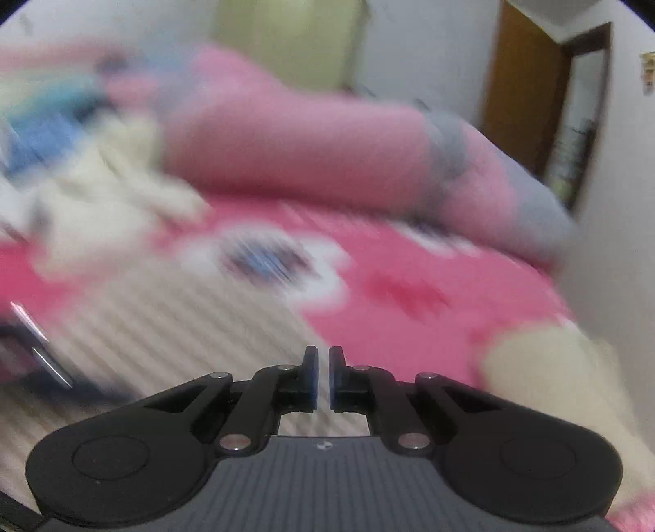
Between pixel (179, 246) and pixel (521, 156), the one closer to the camera is pixel (179, 246).
The nearer to the camera, of pixel (216, 384) and pixel (540, 264), is pixel (216, 384).
Taking depth into account, pixel (266, 180) and pixel (521, 156) are 206 centimeters apart.
Measured from the camera, pixel (239, 134) is 54 centimeters away.
